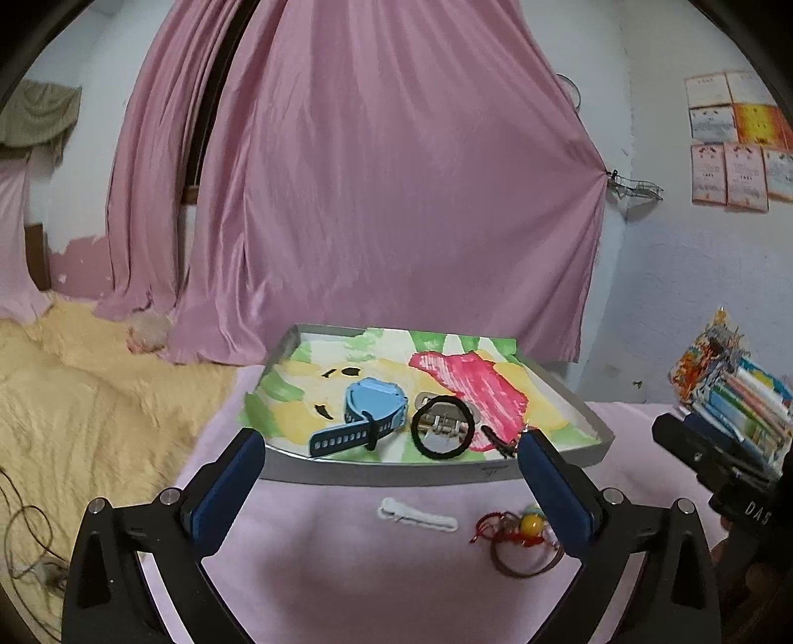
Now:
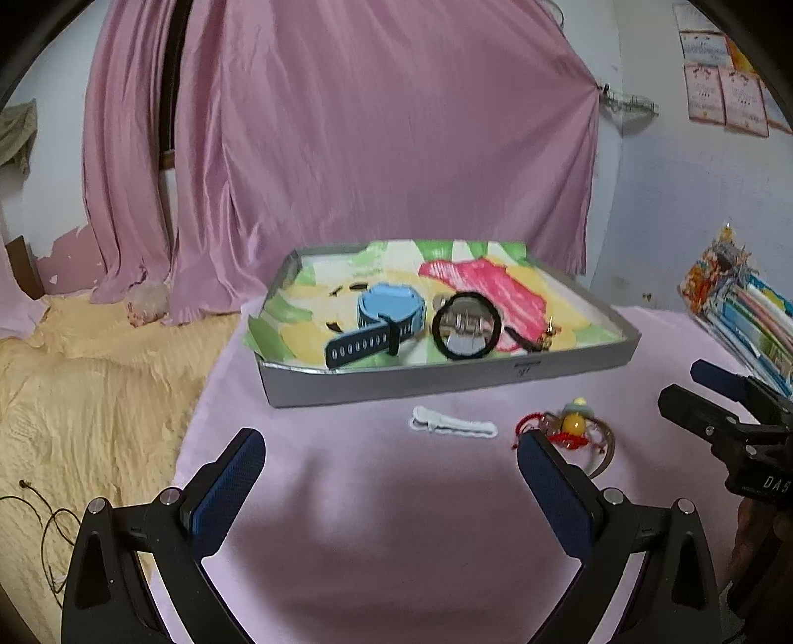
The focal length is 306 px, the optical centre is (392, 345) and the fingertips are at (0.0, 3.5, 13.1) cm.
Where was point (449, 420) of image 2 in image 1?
[414, 513]
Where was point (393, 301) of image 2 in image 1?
[378, 397]
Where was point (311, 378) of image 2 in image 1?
[294, 461]
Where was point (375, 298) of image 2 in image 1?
[362, 392]
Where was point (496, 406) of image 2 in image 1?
[460, 503]
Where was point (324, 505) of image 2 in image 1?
[294, 569]
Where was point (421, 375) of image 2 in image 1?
[394, 471]
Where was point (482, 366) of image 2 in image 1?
[452, 468]
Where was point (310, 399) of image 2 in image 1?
[291, 477]
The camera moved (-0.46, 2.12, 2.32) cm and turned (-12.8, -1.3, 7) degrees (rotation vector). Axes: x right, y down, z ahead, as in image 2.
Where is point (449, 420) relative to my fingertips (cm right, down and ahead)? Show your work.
Same point in image 1: (414, 513)
Lens distortion: too large to triangulate
Depth ~ 18.7 cm
Right of the camera ~ 3.6 cm
Down from the camera ~ 4.8 cm
Offset = (right, down, depth) - fingertips = (3.6, 4.8, 18.7) - (0.0, 3.5, 13.1) = (3.6, 1.3, 5.6) cm
Would closing now pinch that exact spot? no
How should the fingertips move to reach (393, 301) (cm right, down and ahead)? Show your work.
Same point in image 1: (378, 397)
Lens distortion: small
Corrected for the turn = (378, 397) rotated by (12.8, 1.3, -7) degrees = (387, 329)
Parallax in y = 329 - 301 = 28 px
Pixels from centre = 329 - 345 = -16 px
Depth = (focal length * move down - pixels from centre * move ahead) / parallax = (306 * 2.12 - (-16) * 2.32) / 28 = (648.72 - (-37.12)) / 28 = 685.84 / 28 = 24.5 cm
Right of the camera = (x - centre x) * depth / focal length = (393 - 392) * 24.5 / 306 = 0.1 cm
Down from the camera = (y - centre y) * depth / focal length = (301 - 345) * 24.5 / 306 = -3.5 cm
Offset = (right, down, depth) - fingertips = (0.1, -3.5, 24.5) - (0.0, 3.5, 13.1) = (0.1, -7.0, 11.4) cm
Would closing now pinch that exact spot? no
